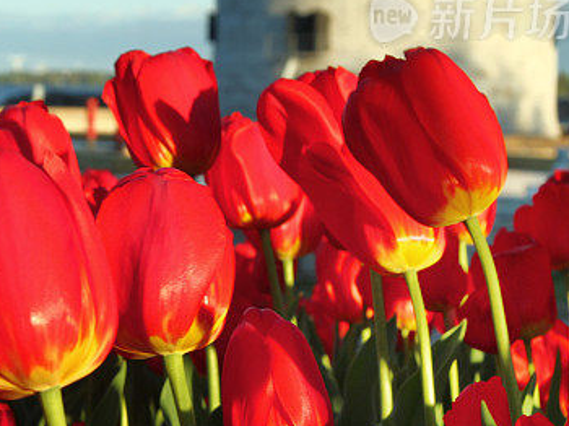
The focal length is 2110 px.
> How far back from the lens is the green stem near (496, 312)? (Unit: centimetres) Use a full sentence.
The green stem near (496, 312) sits 68.6 centimetres from the camera.
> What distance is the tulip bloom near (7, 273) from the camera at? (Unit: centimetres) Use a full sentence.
From the viewpoint of this photo, the tulip bloom near (7, 273) is 66.3 centimetres away.
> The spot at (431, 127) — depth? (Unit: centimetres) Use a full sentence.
From where the picture was taken, the spot at (431, 127) is about 68.7 centimetres away.
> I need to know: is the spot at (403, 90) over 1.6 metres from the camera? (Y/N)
N
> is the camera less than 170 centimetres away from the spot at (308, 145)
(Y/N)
Y
